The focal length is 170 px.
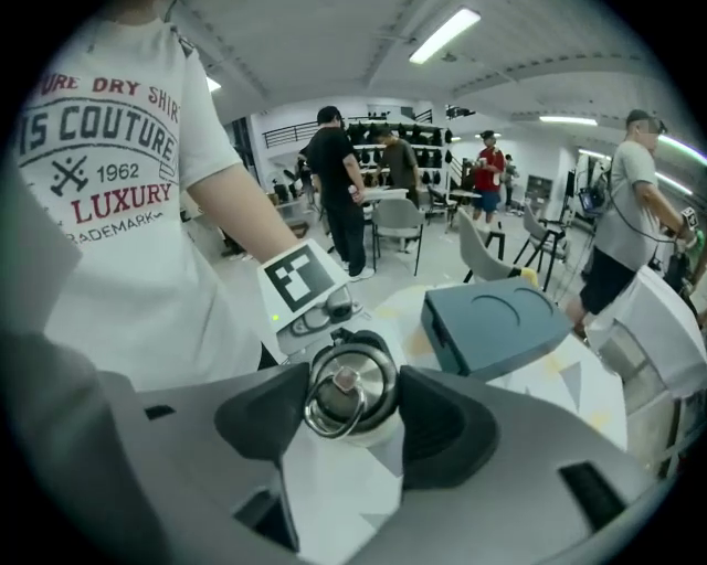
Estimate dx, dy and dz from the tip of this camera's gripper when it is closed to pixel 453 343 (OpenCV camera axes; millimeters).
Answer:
(128, 22, 79)

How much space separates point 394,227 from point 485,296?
4.075 feet

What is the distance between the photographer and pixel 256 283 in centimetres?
188.2

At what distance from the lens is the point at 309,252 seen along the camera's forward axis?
0.540 ft

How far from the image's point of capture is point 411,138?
2.284 metres

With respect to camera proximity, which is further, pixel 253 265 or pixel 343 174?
pixel 253 265

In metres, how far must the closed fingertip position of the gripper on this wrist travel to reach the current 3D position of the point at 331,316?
0.067

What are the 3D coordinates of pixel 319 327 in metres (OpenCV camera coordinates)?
(-0.039, 0.044, 0.165)

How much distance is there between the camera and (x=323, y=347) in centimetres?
16.8

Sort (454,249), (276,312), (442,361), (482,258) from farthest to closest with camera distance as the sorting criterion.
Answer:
(454,249)
(482,258)
(442,361)
(276,312)

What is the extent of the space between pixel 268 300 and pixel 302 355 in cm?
6.7

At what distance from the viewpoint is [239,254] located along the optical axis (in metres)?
2.662

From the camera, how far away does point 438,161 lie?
253.3cm

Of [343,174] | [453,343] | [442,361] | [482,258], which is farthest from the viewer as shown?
[343,174]

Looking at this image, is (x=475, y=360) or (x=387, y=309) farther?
(x=387, y=309)

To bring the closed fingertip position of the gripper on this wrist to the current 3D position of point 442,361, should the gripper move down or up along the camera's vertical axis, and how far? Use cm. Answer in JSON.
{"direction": "down", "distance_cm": 6.3}

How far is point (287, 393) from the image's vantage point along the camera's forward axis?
7.7 centimetres

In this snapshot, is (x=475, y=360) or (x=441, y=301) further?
(x=441, y=301)

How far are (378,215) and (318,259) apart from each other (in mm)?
1322

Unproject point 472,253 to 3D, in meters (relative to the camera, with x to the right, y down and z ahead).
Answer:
(0.567, -0.153, 0.717)

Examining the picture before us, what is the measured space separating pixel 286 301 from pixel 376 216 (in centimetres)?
139.1

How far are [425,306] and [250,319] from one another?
5.433 ft

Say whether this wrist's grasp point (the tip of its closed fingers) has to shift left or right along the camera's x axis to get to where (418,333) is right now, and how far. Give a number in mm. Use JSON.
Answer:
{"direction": "right", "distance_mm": 118}

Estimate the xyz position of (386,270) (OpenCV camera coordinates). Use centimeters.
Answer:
(31.5, -14.6, 180.2)

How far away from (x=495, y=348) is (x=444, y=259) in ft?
6.564

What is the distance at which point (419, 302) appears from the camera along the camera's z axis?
0.353 metres

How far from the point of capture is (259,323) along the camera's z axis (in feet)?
4.488
